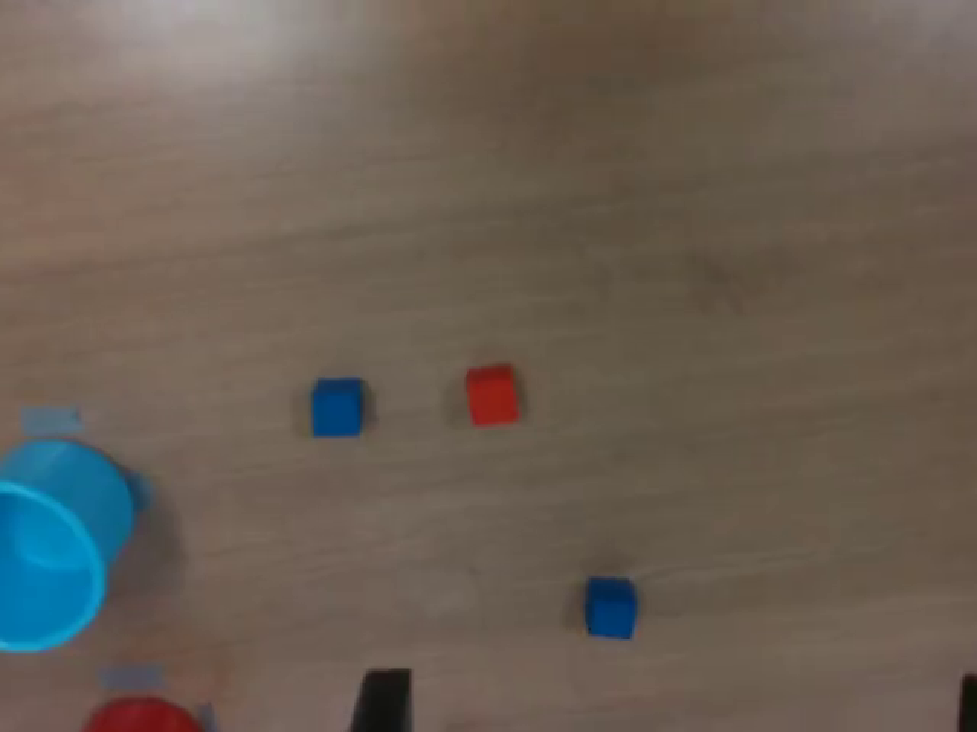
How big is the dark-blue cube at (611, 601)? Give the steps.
Physical span ≈ 3.5 cm
Edges: (611, 578), (611, 638)
Apparent span = 638 - 578 = 60 px
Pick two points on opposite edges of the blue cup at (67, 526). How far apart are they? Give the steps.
Physical span ≈ 10.7 cm
Edges: (67, 443), (67, 641)
Apparent span = 641 - 443 = 198 px
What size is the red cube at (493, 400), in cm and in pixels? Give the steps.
Physical span ≈ 3.4 cm
Edges: (488, 366), (497, 425)
Apparent span = √((497 - 488)² + (425 - 366)²) = 60 px
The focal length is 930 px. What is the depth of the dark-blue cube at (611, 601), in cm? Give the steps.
Depth = focal length × physical span / apparent span = 930 × 3.5 / 60 = 54.2 cm
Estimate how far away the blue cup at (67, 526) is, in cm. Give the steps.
Depth = focal length × physical span / apparent span = 930 × 10.7 / 198 = 50.3 cm
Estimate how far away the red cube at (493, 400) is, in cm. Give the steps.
Depth = focal length × physical span / apparent span = 930 × 3.4 / 60 = 52.7 cm
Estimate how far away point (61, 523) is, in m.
0.548
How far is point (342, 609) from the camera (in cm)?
57.9
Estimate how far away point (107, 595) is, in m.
0.573
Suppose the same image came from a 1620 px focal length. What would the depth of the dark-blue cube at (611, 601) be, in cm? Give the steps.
Depth = focal length × physical span / apparent span = 1620 × 3.5 / 60 = 94.5 cm
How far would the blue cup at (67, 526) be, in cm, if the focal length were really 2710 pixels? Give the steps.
Depth = focal length × physical span / apparent span = 2710 × 10.7 / 198 = 146.4 cm
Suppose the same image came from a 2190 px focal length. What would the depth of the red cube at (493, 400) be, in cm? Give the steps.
Depth = focal length × physical span / apparent span = 2190 × 3.4 / 60 = 124.1 cm
